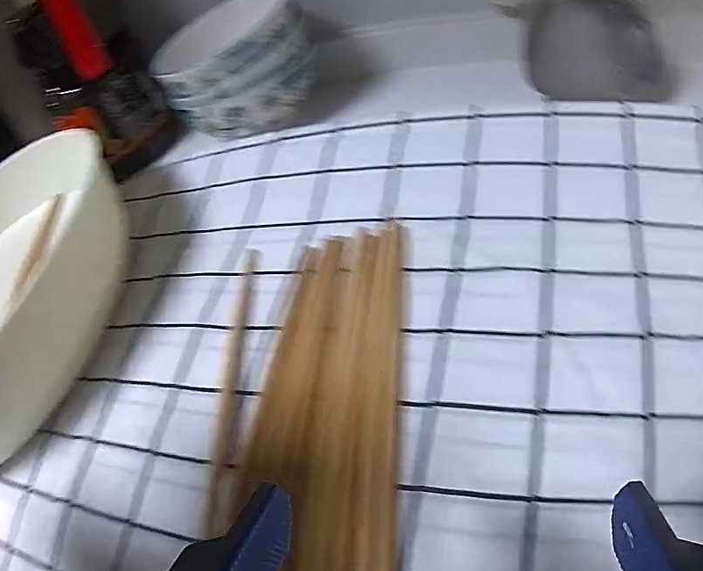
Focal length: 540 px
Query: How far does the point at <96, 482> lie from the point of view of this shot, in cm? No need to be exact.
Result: 26 cm
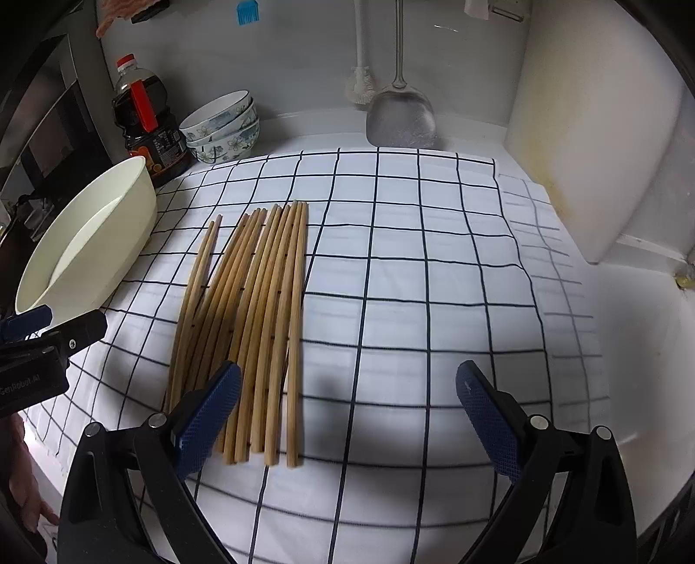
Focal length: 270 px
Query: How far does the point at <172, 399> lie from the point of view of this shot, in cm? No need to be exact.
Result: 15 cm
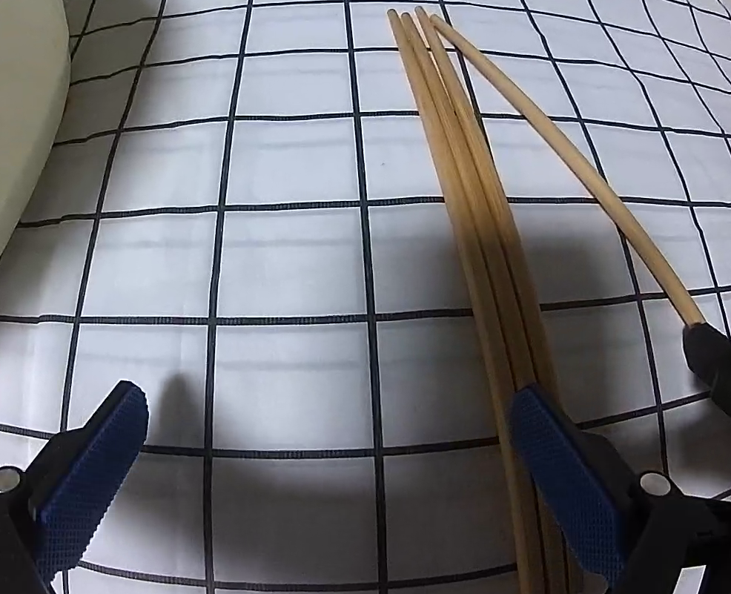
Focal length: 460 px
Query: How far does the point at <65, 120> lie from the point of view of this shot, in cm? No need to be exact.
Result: 15 cm
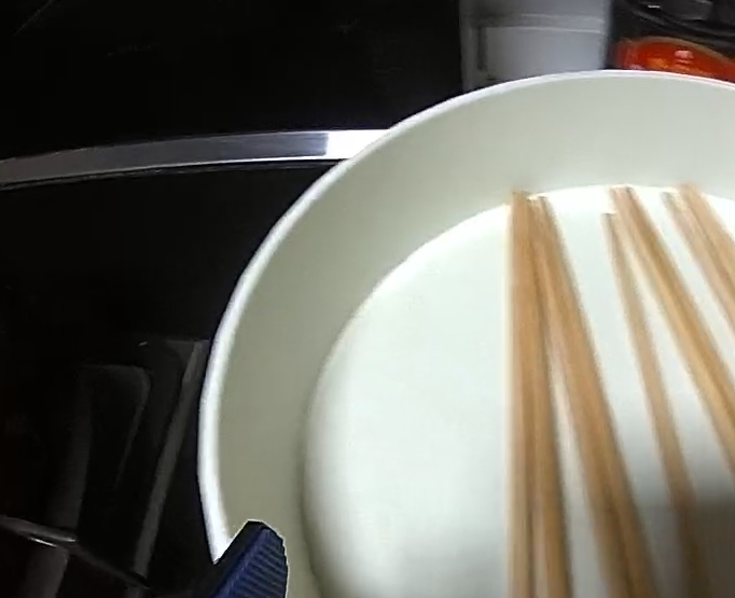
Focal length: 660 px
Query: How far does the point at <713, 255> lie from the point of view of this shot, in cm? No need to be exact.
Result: 25 cm
